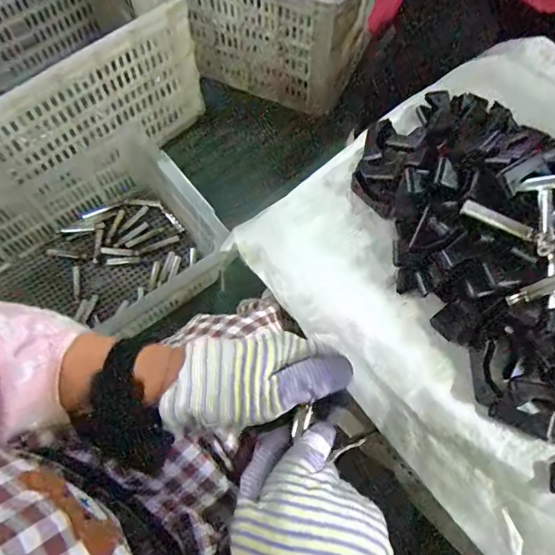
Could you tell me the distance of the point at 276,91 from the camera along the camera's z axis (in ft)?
3.862

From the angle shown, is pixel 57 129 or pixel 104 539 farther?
pixel 57 129

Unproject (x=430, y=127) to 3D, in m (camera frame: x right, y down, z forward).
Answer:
(0.182, -0.176, 0.531)

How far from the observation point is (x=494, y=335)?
0.419m

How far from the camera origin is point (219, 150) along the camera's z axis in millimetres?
1182

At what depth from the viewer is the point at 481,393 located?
415 millimetres

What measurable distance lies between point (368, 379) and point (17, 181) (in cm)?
79.5

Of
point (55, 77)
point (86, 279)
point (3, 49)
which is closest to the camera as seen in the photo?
point (55, 77)

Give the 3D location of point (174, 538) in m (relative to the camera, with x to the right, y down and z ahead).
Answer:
(-0.085, 0.219, 0.358)

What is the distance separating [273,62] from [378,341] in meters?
0.897

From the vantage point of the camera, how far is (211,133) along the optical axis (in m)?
1.159

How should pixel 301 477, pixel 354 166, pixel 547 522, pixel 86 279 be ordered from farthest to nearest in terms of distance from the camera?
pixel 86 279 → pixel 354 166 → pixel 547 522 → pixel 301 477

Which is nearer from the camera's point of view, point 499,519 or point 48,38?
point 499,519

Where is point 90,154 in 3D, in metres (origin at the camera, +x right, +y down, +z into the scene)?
(-0.381, -0.249, 0.956)

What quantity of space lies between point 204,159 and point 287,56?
31.7 cm

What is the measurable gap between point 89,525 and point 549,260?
42.6cm

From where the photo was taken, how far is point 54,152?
0.909 meters

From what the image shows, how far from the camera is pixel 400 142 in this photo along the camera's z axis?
0.536 m

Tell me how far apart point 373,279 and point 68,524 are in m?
0.347

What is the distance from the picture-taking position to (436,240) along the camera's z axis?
1.502 feet

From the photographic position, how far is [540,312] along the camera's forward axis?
1.327 ft

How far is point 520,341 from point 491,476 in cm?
13.0
